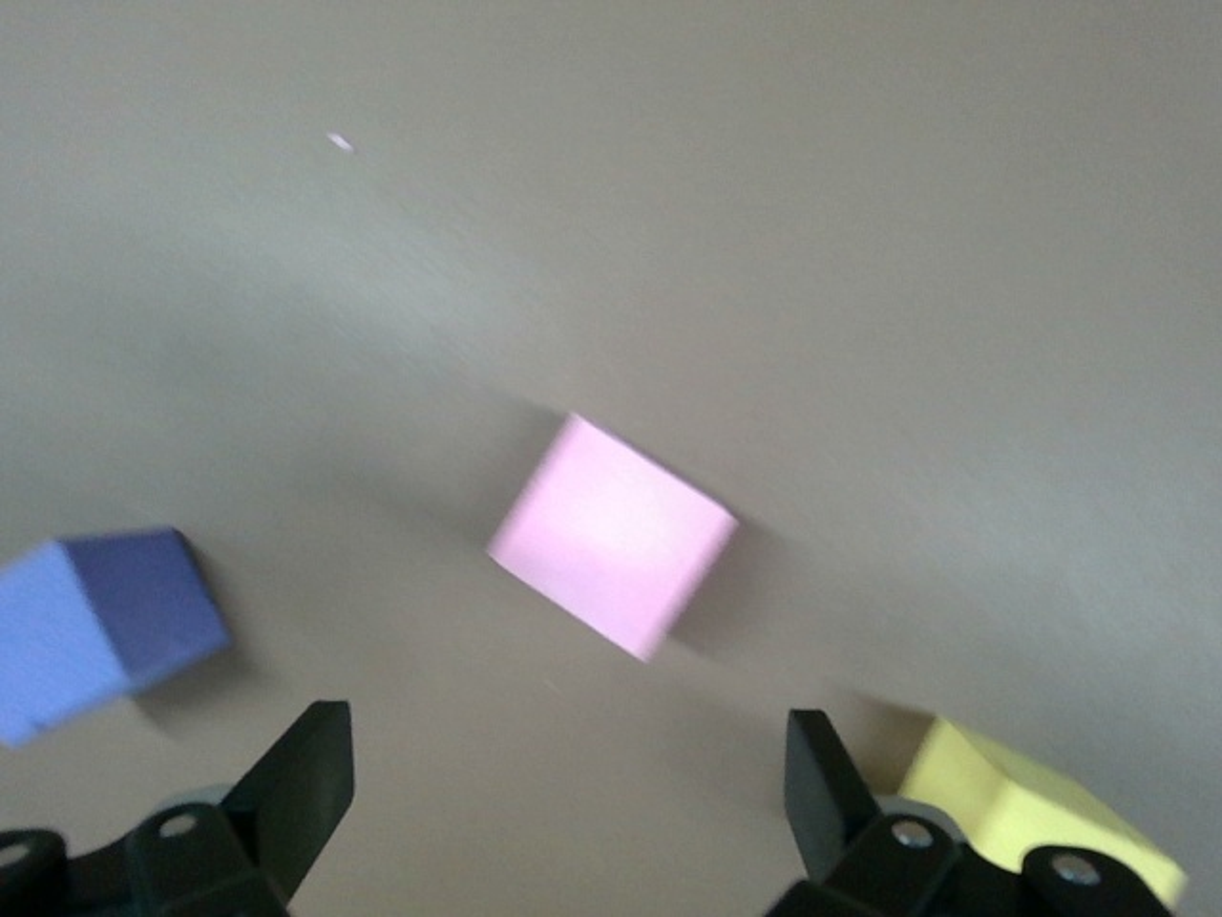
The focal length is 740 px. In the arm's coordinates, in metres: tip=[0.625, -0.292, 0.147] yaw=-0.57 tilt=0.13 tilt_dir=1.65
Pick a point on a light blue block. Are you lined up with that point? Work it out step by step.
Light blue block: pixel (107, 612)
Spot straight below the gripper: (609, 649)
Gap right in the image ≈ -0.191 m
Gap up in the image ≈ 0.011 m
Image right, in the arm's axes = (cos(yaw), sin(yaw)) = (cos(-0.57), sin(-0.57)) = (0.842, -0.540)
Image up, in the arm's axes = (-sin(yaw), cos(yaw)) = (0.540, 0.842)
Move = gap right · image right + gap up · image up = -0.191 · (0.842, -0.540) + 0.011 · (0.540, 0.842) = (-0.155, 0.112) m
Goal = tip + move = (0.625, -0.292) + (-0.155, 0.112) = (0.470, -0.180) m
Distance to move = √((-0.155)² + 0.112²) = 0.191 m
Lined up (within 0.02 m)? 0.191 ≥ 0.02, so no
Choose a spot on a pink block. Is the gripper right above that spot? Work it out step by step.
Pink block: pixel (604, 530)
Spot straight below the gripper: (609, 649)
Gap right in the image ≈ 0.000 m
Gap up in the image ≈ 0.041 m
Image right, in the arm's axes = (cos(yaw), sin(yaw)) = (cos(-0.57), sin(-0.57)) = (0.842, -0.540)
Image up, in the arm's axes = (-sin(yaw), cos(yaw)) = (0.540, 0.842)
Move = gap right · image right + gap up · image up = 0.000 · (0.842, -0.540) + 0.041 · (0.540, 0.842) = (0.022, 0.035) m
Goal = tip + move = (0.625, -0.292) + (0.022, 0.035) = (0.647, -0.257) m
Distance to move = √(0.022² + 0.035²) = 0.041 m
Lined up (within 0.02 m)? 0.041 ≥ 0.02, so no
